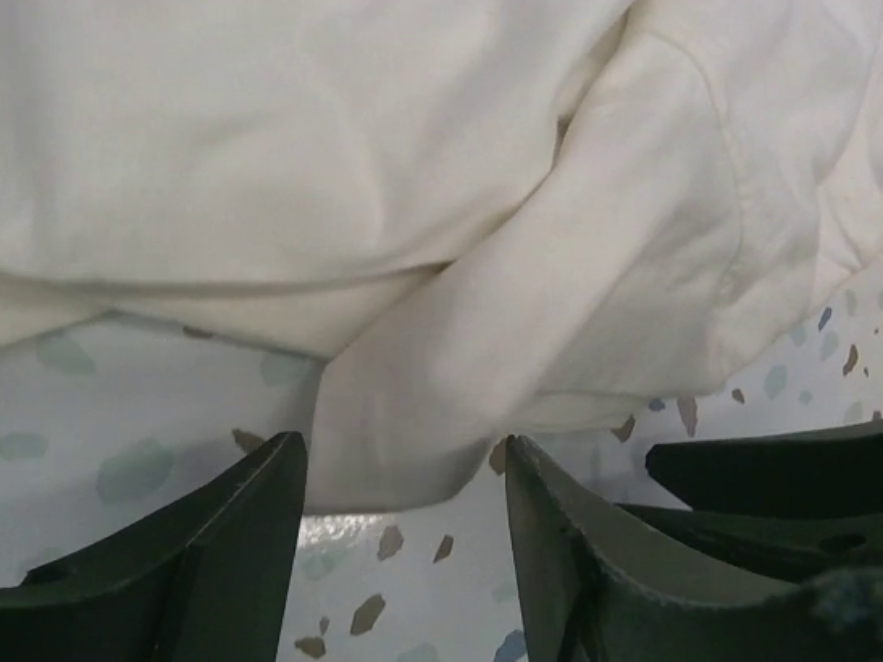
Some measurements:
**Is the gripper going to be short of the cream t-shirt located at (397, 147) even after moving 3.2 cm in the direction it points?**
yes

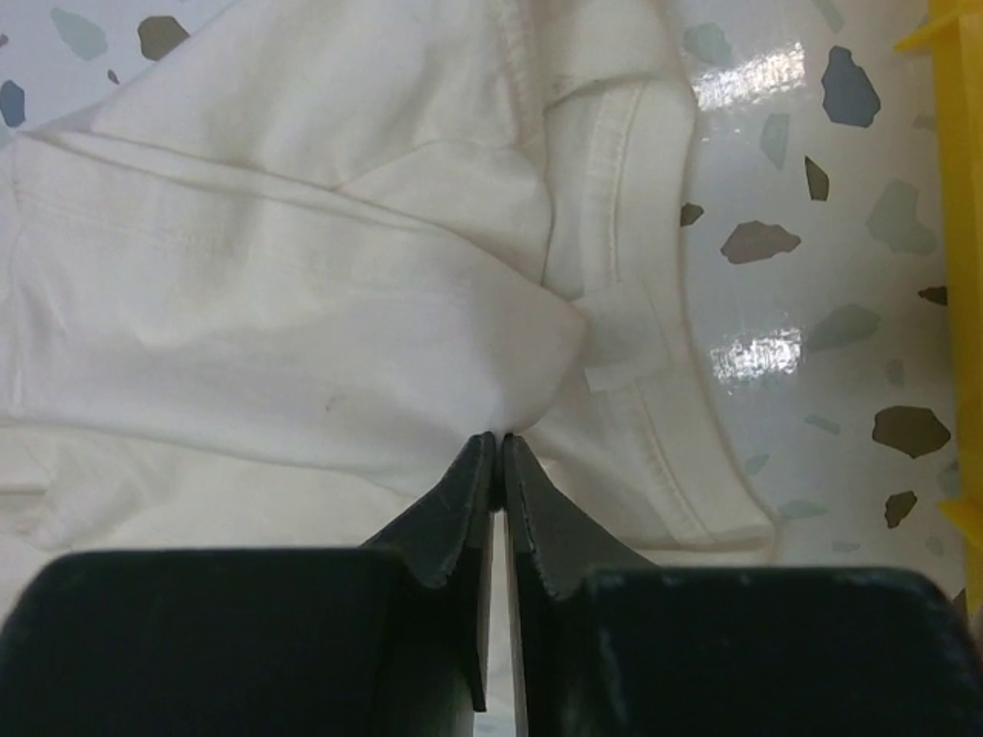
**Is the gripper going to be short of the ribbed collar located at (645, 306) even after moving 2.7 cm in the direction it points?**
yes

